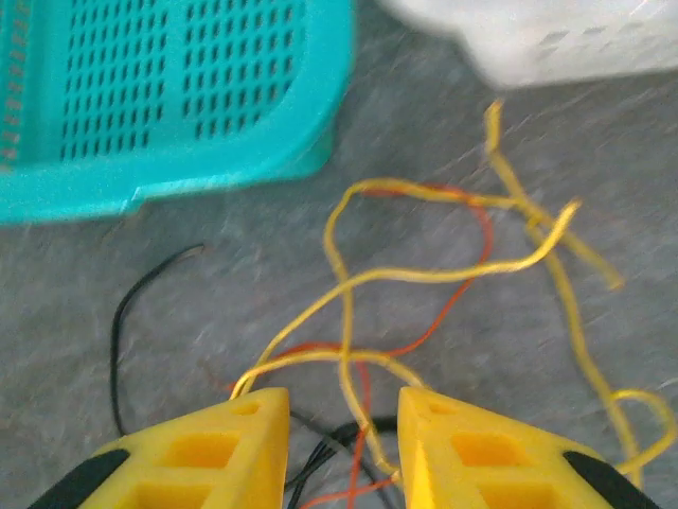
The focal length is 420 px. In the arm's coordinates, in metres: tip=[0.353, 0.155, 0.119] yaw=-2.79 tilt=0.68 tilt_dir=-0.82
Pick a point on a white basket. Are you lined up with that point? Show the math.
White basket: pixel (629, 42)
Spot straight below the gripper: (410, 362)
Error right in the picture ~ 0.084 m
Error up in the picture ~ 0.112 m
Picture right, in the arm's axes = (cos(yaw), sin(yaw)) = (cos(-2.79), sin(-2.79)) = (-0.939, -0.344)
Picture up, in the arm's axes = (-sin(yaw), cos(yaw)) = (0.344, -0.939)
Move = error right * picture right + error up * picture up = 0.084 * (-0.939, -0.344) + 0.112 * (0.344, -0.939) = (-0.040, -0.134) m
Goal = tip + move = (0.353, 0.155) + (-0.040, -0.134) = (0.313, 0.021) m
Distance to move = sqrt((-0.040)**2 + (-0.134)**2) = 0.140 m
Lined up (within 0.02 m)? 0.140 >= 0.02, so no
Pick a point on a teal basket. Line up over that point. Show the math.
Teal basket: pixel (135, 101)
Spot straight below the gripper: (410, 362)
Error right in the picture ~ -0.160 m
Error up in the picture ~ 0.150 m
Picture right, in the arm's axes = (cos(yaw), sin(yaw)) = (cos(-2.79), sin(-2.79)) = (-0.939, -0.344)
Picture up, in the arm's axes = (-sin(yaw), cos(yaw)) = (0.344, -0.939)
Move = error right * picture right + error up * picture up = -0.160 * (-0.939, -0.344) + 0.150 * (0.344, -0.939) = (0.202, -0.086) m
Goal = tip + move = (0.353, 0.155) + (0.202, -0.086) = (0.555, 0.069) m
Distance to move = sqrt(0.202**2 + (-0.086)**2) = 0.220 m
Lined up to begin with (within 0.02 m)? 0.220 >= 0.02, so no
